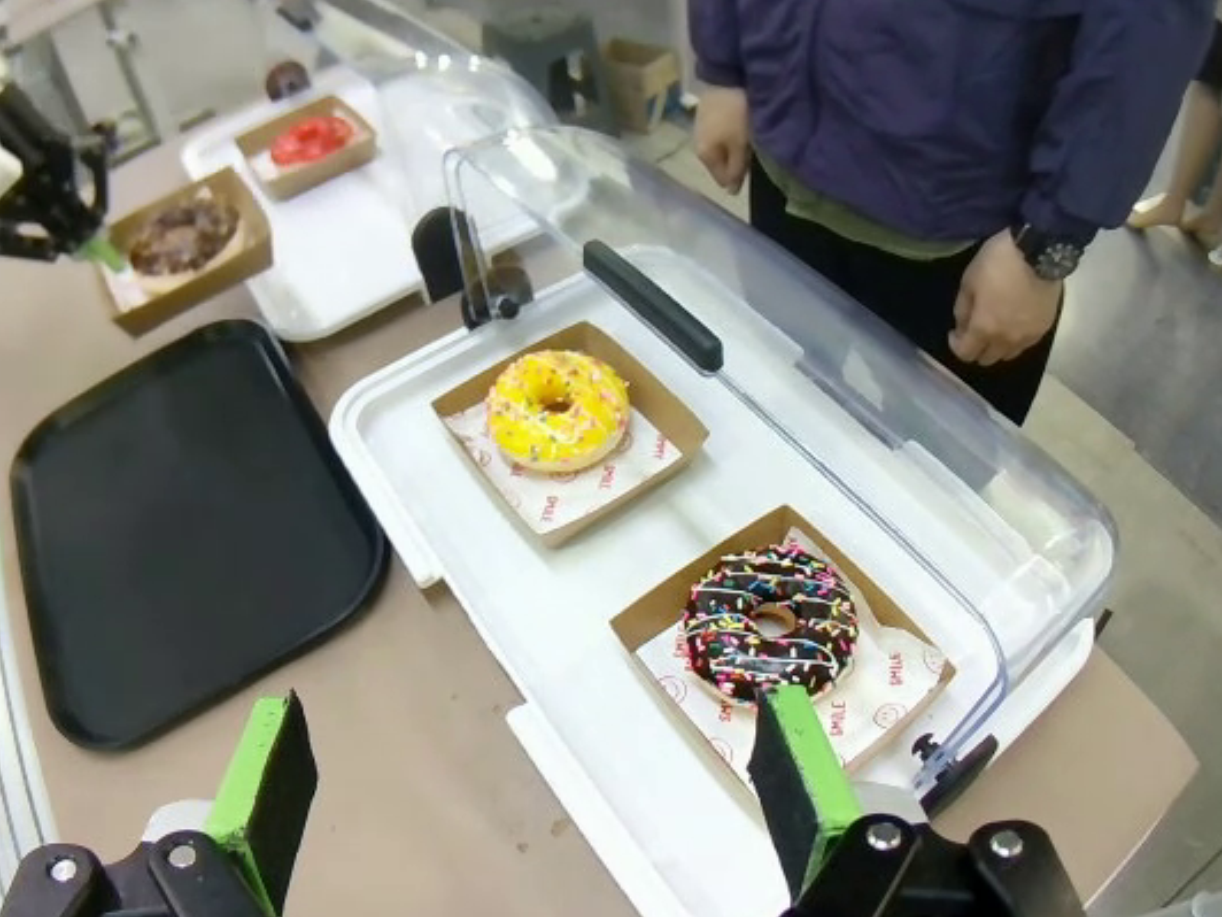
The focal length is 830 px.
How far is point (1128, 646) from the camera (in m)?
1.249
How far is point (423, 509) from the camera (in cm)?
53.5
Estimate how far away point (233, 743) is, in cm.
44.3
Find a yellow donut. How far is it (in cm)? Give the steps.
Pixel: (561, 405)
Endpoints: (488, 412), (628, 412)
Apparent span = 628 − 488 = 140 px
Actual span ≈ 9.2 cm
Depth = focal length × actual span ÷ apparent span = 830 × 9.2 ÷ 140 = 54.5 cm
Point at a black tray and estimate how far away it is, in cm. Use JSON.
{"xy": [198, 534], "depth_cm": 54.7}
